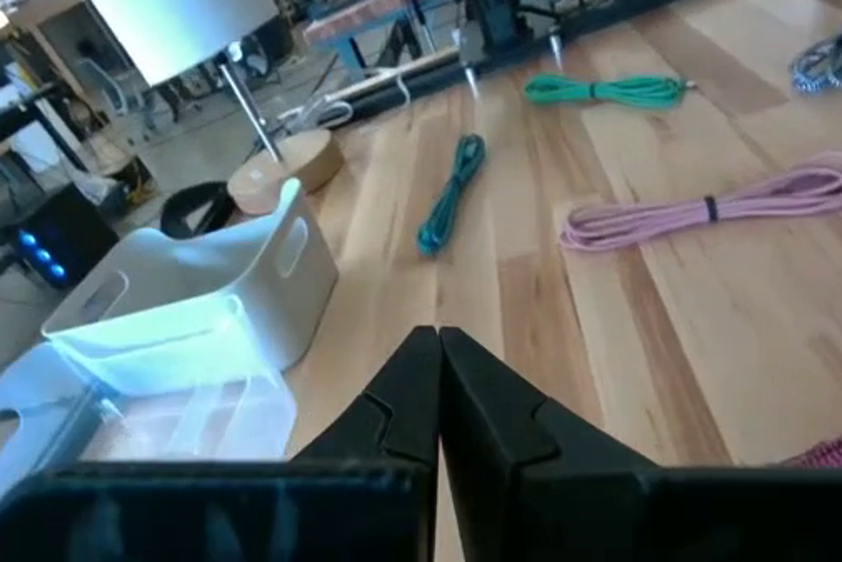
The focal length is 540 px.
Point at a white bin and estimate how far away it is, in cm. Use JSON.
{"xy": [204, 304], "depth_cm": 32.7}
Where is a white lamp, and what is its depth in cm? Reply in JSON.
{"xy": [179, 9], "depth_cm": 49.6}
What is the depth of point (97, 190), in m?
4.003
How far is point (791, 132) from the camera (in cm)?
35.4
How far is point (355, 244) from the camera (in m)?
0.479
